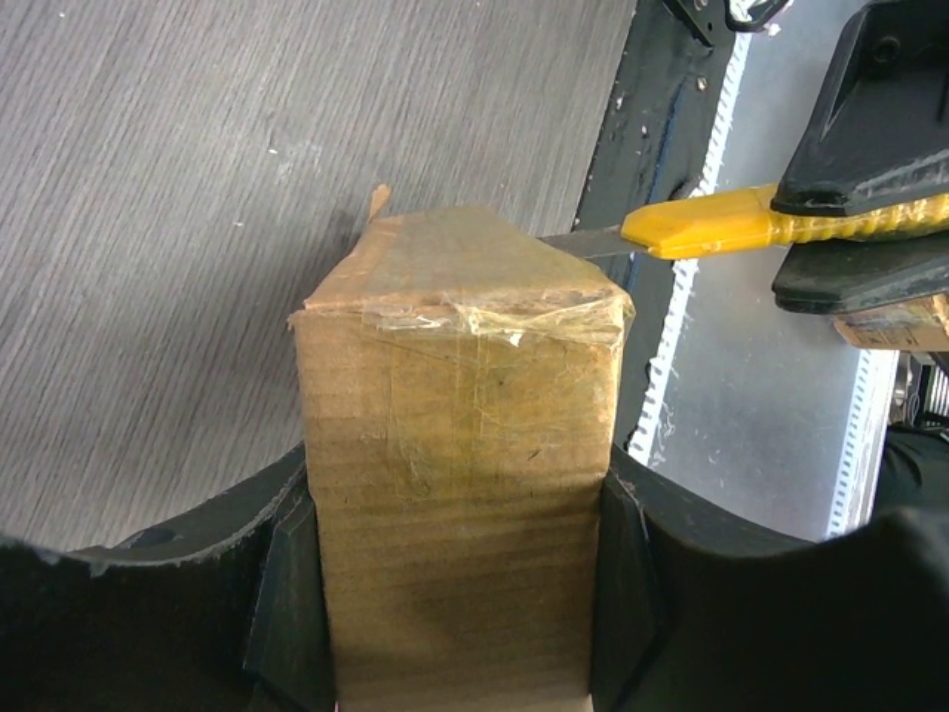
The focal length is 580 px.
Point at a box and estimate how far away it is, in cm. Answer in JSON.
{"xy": [460, 344], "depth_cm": 8.7}
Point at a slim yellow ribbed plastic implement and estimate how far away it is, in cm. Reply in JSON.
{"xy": [733, 221], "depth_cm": 11.7}
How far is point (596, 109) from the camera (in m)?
0.361
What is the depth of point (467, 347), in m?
0.088
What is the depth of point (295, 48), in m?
0.245
